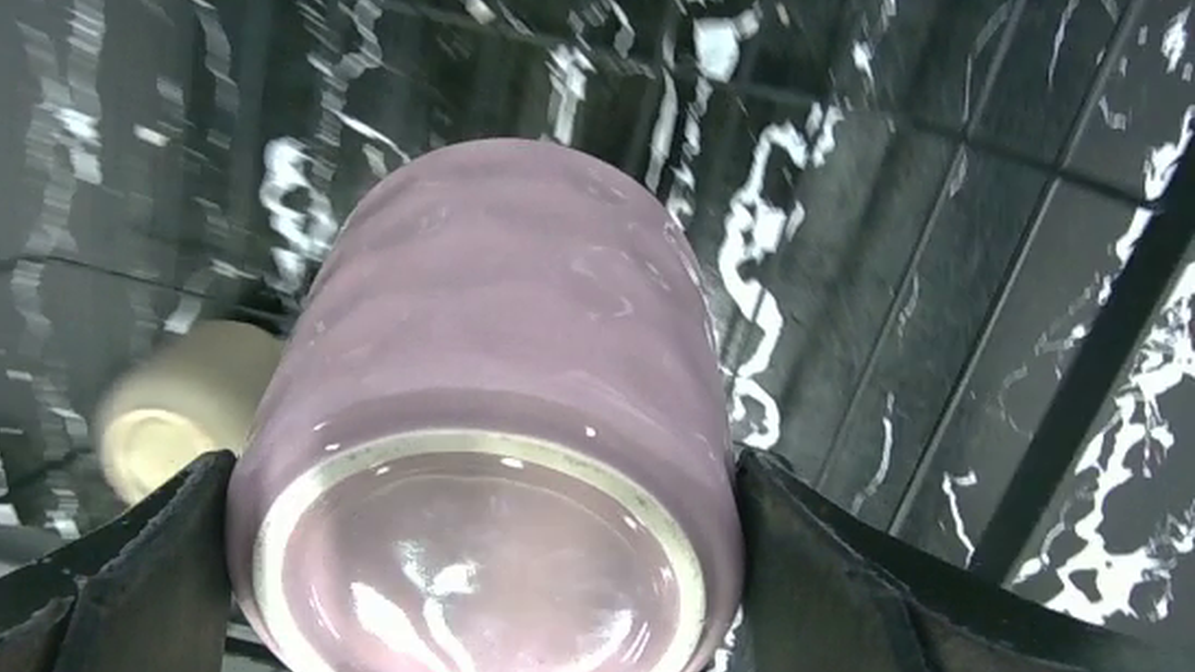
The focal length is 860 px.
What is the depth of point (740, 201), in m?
0.293
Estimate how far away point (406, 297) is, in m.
0.133
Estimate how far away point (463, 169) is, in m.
0.170
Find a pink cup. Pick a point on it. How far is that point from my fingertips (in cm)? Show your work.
Where the fingertips would meet: at (495, 476), depth ≈ 14.9 cm
Pink cup: at (485, 524), depth ≈ 12.1 cm
Forward = object depth - fingertip depth = 12.1 - 14.9 = -2.8 cm
Right of the fingertips ≈ -0.1 cm
Down from the fingertips ≈ 0.3 cm
Straight-line distance = √(forward² + right² + down²) = √((-2.8)² + (-0.1)² + 0.3²) = 2.8 cm
